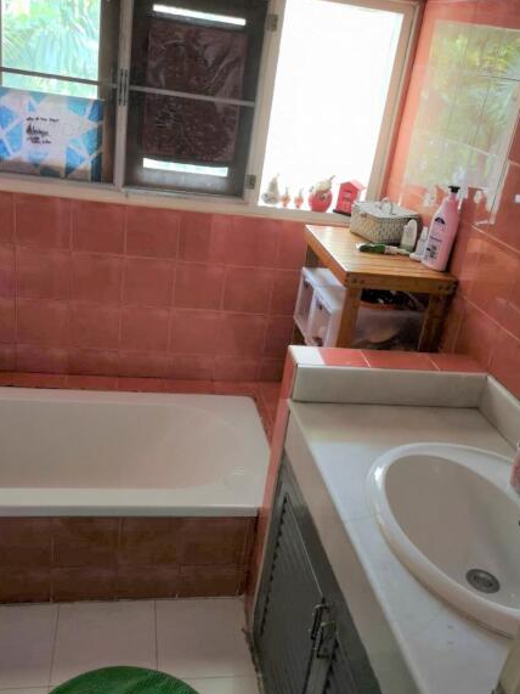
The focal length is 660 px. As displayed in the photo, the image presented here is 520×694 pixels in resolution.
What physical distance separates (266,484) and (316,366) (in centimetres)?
50

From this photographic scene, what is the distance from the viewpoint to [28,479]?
2546 mm

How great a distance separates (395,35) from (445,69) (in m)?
0.39

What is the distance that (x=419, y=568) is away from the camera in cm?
117

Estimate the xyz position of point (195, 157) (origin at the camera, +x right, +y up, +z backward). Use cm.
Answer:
(-25, 73, -254)

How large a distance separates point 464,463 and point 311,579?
1.46 ft

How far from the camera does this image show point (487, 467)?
153 centimetres

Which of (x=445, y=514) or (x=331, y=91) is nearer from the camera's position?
(x=445, y=514)

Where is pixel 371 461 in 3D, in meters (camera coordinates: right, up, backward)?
(0.26, -0.26, -1.53)

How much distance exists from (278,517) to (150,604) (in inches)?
27.3

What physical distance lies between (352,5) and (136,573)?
7.11 ft

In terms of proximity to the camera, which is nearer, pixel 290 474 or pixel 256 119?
pixel 290 474

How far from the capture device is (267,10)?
2.41 meters

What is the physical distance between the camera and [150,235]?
2.57 metres

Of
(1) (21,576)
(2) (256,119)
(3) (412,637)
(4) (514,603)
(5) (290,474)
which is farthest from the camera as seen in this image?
(2) (256,119)

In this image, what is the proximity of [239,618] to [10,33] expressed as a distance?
215 cm

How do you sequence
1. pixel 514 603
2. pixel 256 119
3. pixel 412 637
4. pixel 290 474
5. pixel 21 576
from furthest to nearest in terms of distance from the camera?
pixel 256 119
pixel 21 576
pixel 290 474
pixel 514 603
pixel 412 637

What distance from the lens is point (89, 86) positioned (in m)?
2.39

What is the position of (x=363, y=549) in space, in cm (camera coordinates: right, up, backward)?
(20, -38, -124)

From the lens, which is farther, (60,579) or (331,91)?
(331,91)

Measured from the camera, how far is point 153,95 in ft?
7.94

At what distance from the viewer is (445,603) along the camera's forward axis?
1.14m

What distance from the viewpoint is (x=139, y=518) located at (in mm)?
2044
